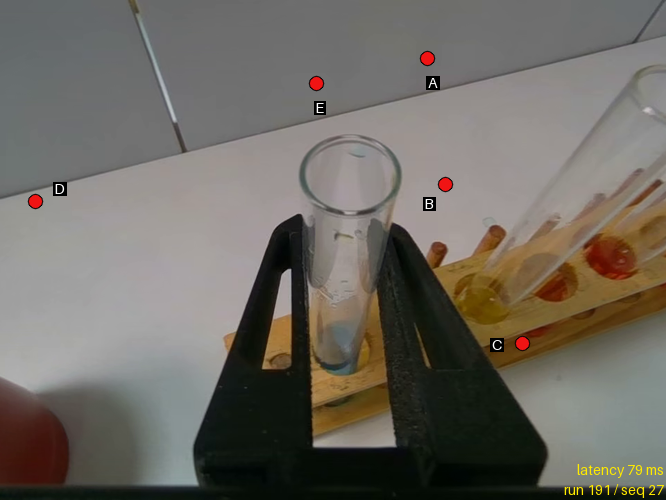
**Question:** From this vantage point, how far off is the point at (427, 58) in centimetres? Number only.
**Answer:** 34.6

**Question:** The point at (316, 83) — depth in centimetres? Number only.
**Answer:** 32.7

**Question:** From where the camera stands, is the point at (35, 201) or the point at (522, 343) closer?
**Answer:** point at (522, 343)

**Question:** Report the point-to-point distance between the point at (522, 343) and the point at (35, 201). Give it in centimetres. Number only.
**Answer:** 33.6

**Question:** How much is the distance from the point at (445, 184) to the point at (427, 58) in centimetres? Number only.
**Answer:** 10.0

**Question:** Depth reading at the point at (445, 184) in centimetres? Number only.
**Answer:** 33.0

